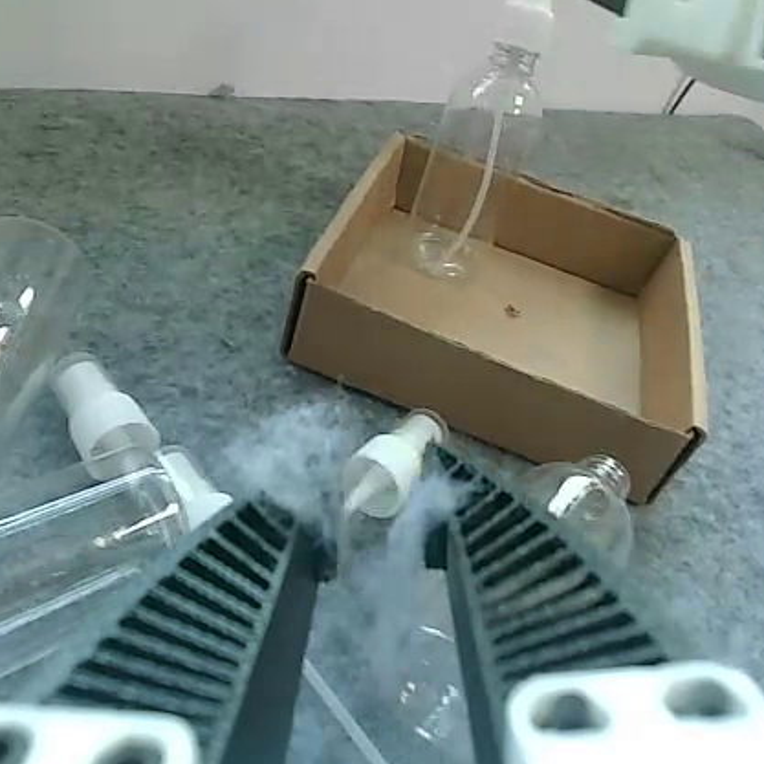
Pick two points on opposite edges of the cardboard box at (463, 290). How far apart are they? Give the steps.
Actual size ≈ 15.6 cm
Edges: (323, 235), (706, 387)
Apparent size = √((706 - 323)² + (387 - 235)²) = 412 px
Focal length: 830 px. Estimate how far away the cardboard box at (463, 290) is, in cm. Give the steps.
Depth = focal length × actual size / apparent size = 830 × 15.6 / 412 = 31.4 cm
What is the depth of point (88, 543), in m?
0.240
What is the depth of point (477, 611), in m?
0.098
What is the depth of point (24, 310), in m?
0.308
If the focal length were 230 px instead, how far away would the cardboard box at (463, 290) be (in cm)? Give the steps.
Depth = focal length × actual size / apparent size = 230 × 15.6 / 412 = 8.7 cm
